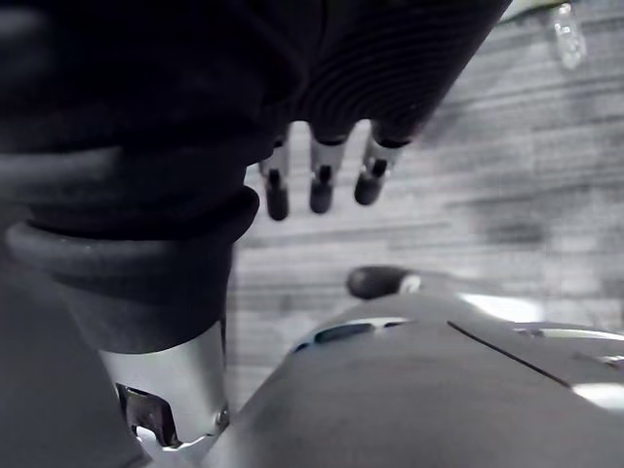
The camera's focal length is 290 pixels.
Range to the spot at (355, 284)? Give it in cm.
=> 55.0 centimeters
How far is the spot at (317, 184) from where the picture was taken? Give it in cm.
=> 18.0 centimeters
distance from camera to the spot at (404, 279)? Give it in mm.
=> 523 millimeters
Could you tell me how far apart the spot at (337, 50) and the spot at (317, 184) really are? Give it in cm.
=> 11.4 centimeters
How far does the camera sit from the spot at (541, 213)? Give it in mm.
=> 465 millimeters
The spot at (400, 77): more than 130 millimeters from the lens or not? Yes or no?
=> no
